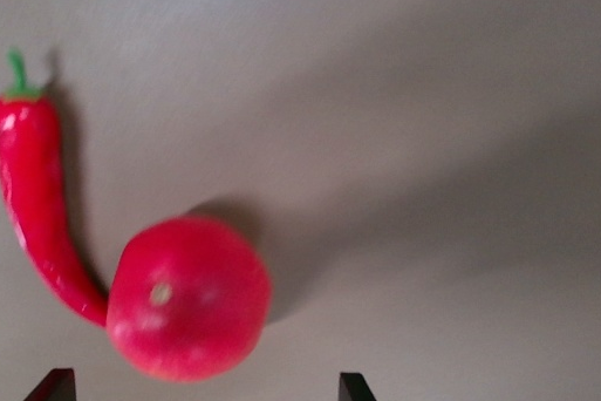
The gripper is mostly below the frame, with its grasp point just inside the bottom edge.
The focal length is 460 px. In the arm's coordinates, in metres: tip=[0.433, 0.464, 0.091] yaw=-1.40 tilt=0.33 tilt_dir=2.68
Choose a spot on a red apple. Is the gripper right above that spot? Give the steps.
Red apple: at (192, 285)
Where the gripper would land: (229, 327)
Error right in the picture ≈ -0.015 m
Error up in the picture ≈ 0.020 m
Picture right, in the arm's axes = (cos(yaw), sin(yaw)) = (cos(-1.40), sin(-1.40)) = (0.170, -0.985)
Picture up, in the arm's axes = (-sin(yaw), cos(yaw)) = (0.985, 0.170)
Move = error right × picture right + error up × picture up = -0.015 × (0.170, -0.985) + 0.020 × (0.985, 0.170) = (0.017, 0.018) m
New position = tip + move = (0.433, 0.464) + (0.017, 0.018) = (0.450, 0.482) m
Distance to move = √(0.017² + 0.018²) = 0.025 m
Lined up (within 0.02 m)? 0.025 ≥ 0.02, so no
